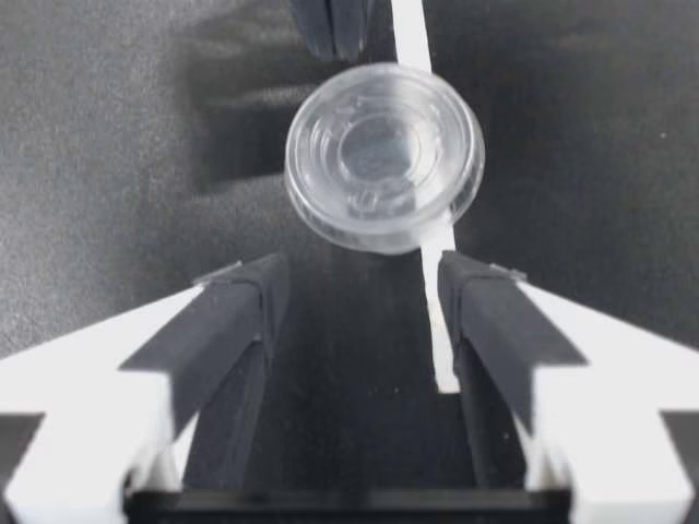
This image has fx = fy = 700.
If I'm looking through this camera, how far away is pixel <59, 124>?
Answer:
around 22.2 cm
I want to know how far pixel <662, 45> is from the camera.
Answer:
around 20.0 cm
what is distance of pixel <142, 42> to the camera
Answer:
around 22.9 cm
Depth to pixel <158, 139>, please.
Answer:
around 21.4 cm
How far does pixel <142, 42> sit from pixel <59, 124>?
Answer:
around 3.8 cm
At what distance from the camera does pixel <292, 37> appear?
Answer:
around 22.0 cm
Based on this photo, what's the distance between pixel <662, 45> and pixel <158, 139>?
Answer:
around 15.1 cm
